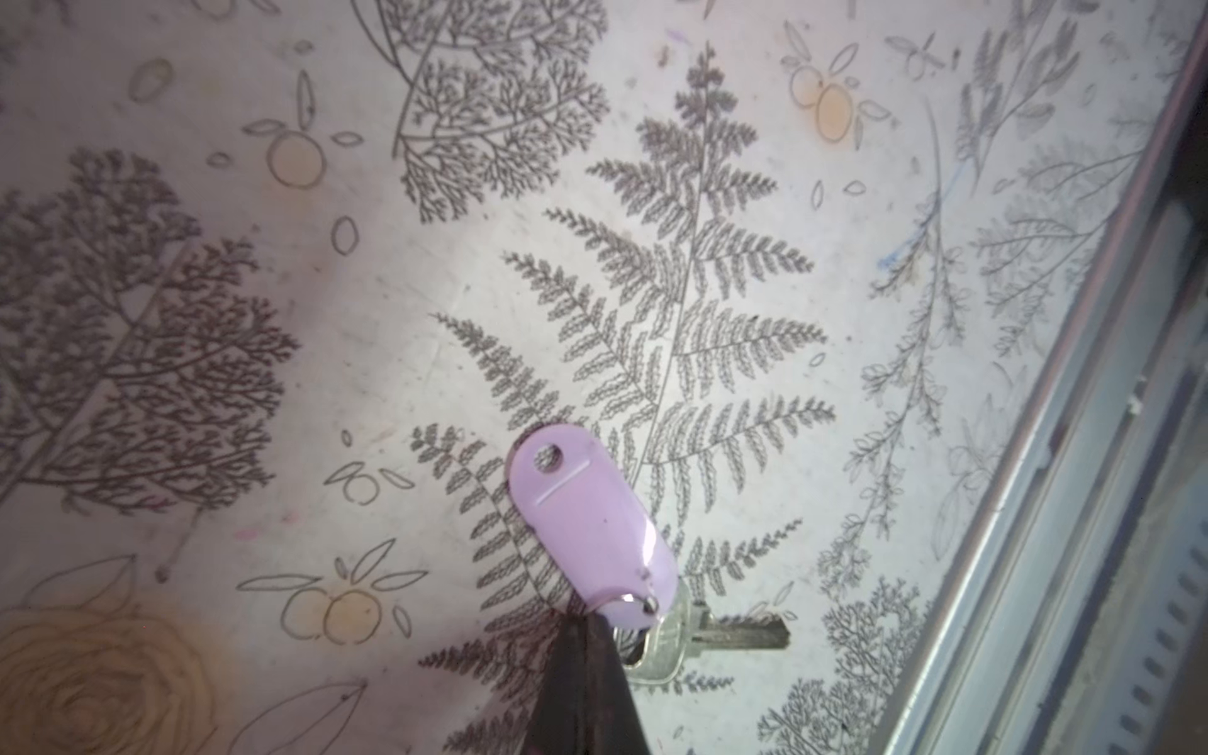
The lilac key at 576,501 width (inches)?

0.9 in.

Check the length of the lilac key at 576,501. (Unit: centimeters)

5.1 cm.

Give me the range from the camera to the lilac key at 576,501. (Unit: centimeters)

9.3 cm.

